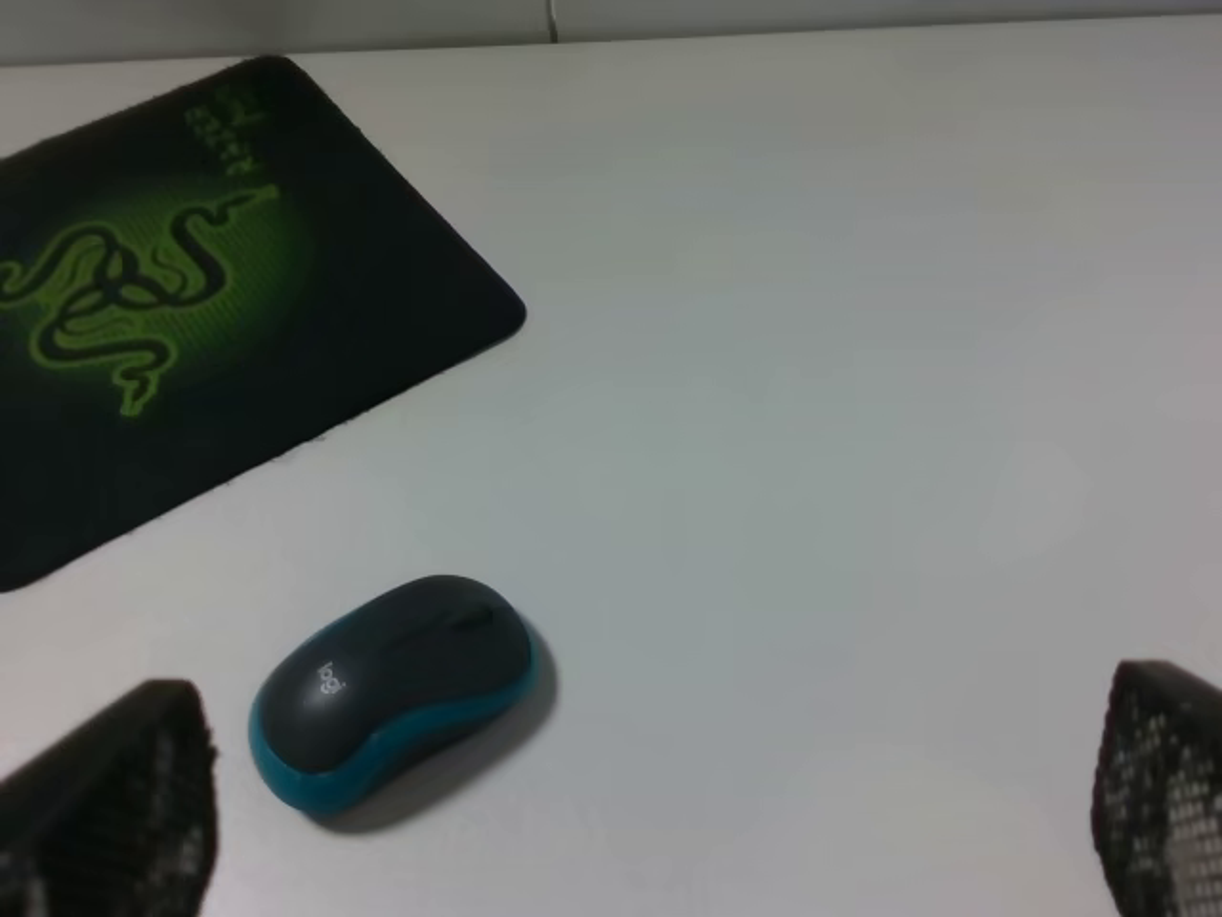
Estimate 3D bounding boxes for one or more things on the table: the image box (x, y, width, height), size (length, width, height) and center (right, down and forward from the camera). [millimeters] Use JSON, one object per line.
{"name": "black and blue computer mouse", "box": [248, 575, 289, 239], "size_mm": [94, 53, 38], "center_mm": [-72, 80, 386]}

